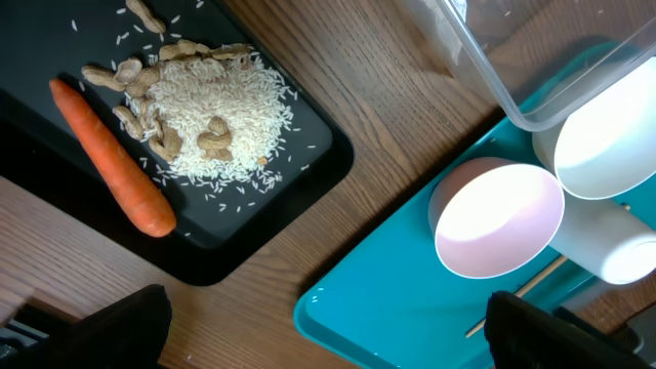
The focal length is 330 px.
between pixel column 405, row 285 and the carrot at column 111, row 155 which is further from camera pixel column 405, row 285
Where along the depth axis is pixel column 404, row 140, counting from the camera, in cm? 29.6 cm
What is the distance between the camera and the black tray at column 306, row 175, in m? 0.295 m
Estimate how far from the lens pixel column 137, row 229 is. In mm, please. 282 mm
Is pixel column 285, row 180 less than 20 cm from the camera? no
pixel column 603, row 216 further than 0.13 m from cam yes
